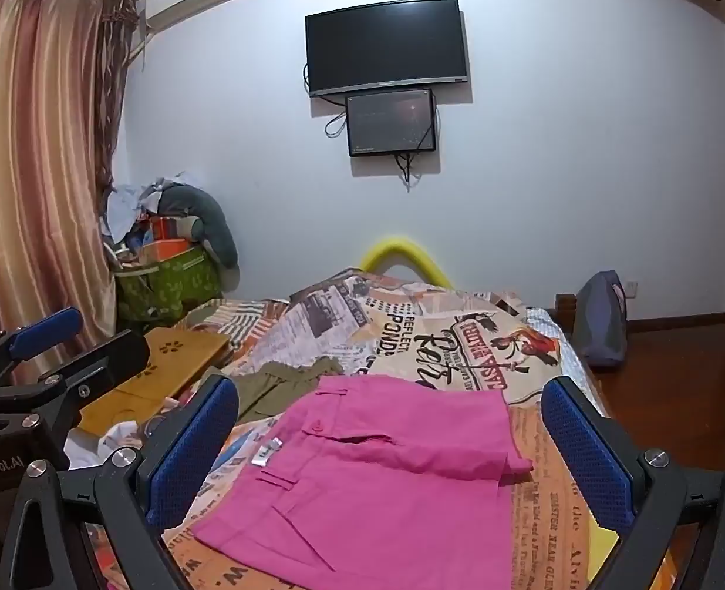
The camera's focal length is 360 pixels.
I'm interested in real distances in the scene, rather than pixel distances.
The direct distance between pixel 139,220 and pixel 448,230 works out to one hundred sixty-eight centimetres.
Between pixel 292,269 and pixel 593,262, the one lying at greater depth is pixel 292,269.
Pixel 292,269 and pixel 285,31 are one hundred twenty-nine centimetres apart.
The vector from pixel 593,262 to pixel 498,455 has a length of one hundred fifty-six centimetres.
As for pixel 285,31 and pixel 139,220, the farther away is pixel 139,220.
